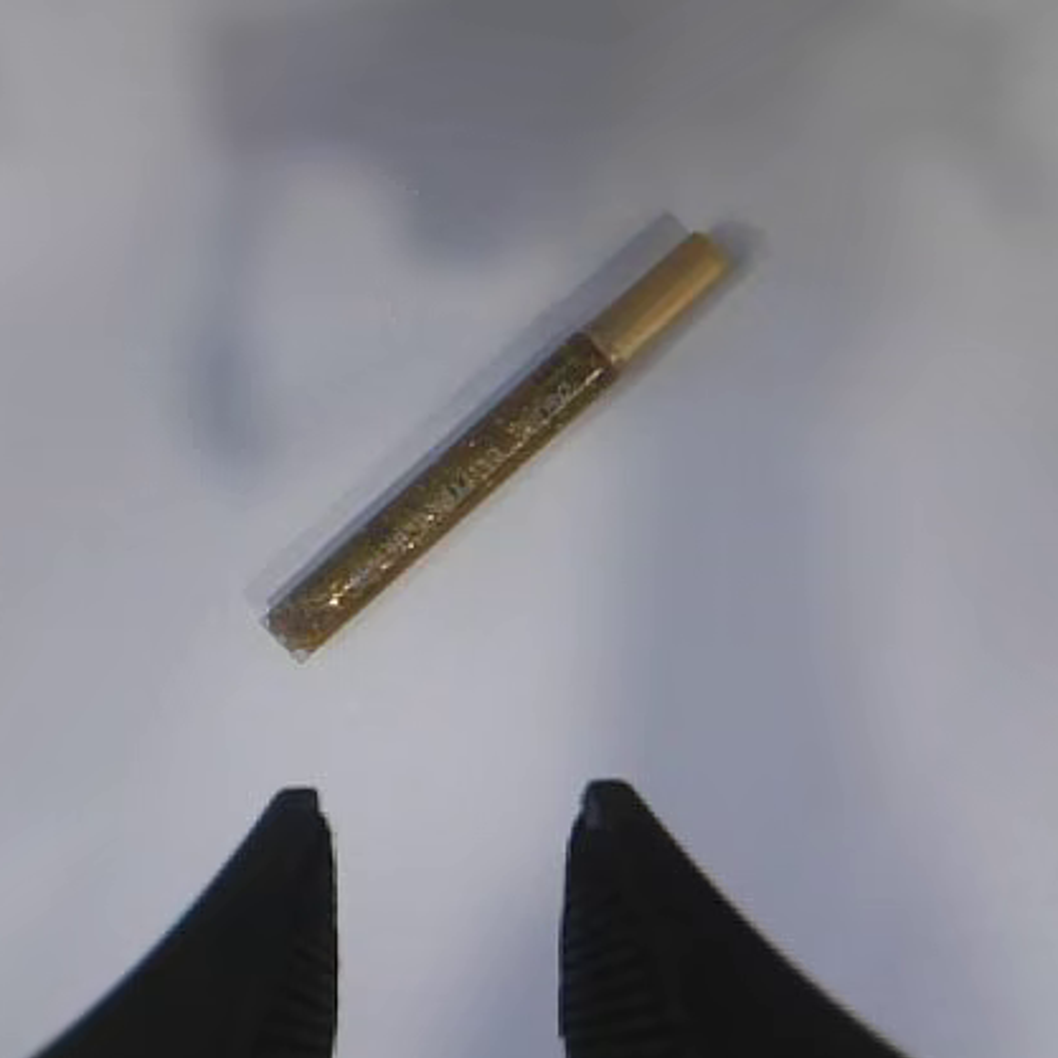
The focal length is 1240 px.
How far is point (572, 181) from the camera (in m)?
0.274
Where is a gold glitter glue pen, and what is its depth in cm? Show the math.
Position in the image: (582, 369)
Opposite edges: (278, 639), (718, 248)
Size in pixels = √((718 - 278)² + (639 - 248)²) = 589 px
Real size ≈ 13.1 cm
Distance = focal length · real size / size in pixels = 1240 · 13.1 / 589 = 27.6 cm
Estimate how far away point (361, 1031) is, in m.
0.319
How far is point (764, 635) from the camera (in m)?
0.294
